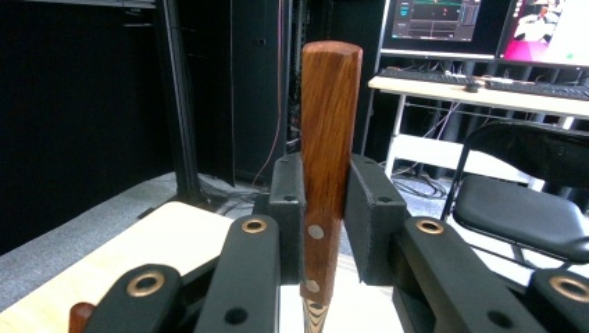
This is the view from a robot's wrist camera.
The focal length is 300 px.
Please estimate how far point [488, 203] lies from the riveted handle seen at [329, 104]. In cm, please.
~115.5 cm
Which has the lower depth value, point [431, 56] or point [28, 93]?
point [28, 93]
